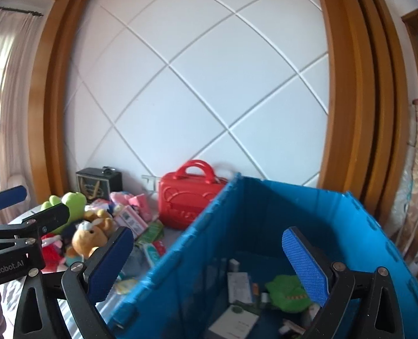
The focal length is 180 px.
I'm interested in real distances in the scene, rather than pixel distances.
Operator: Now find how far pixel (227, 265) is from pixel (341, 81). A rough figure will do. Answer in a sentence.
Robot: I'd say 79 cm.
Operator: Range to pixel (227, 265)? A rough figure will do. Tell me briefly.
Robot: About 47 cm from the camera.
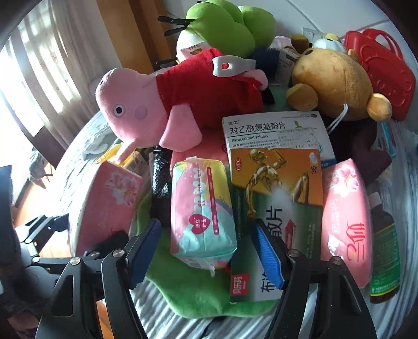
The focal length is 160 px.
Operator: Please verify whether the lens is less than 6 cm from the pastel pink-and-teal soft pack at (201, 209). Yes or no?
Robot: No.
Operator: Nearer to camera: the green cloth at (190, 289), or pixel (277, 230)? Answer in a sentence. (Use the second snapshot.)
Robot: Pixel (277, 230) is nearer.
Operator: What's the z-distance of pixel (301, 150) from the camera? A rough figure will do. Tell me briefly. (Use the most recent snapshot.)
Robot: Roughly 12 cm from the viewpoint.
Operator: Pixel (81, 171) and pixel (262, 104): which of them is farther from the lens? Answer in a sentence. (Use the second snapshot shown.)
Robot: Pixel (81, 171) is more distant.
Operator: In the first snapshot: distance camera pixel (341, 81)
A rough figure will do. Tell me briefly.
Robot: Depth: 51 cm.
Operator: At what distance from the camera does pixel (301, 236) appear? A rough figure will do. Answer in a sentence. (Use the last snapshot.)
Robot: I'd say 11 cm.
